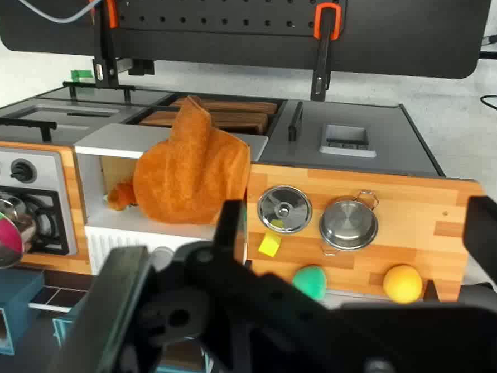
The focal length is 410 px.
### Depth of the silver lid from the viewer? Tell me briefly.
Estimated at 73.9 cm.

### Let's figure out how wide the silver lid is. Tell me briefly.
Just about 9.8 cm.

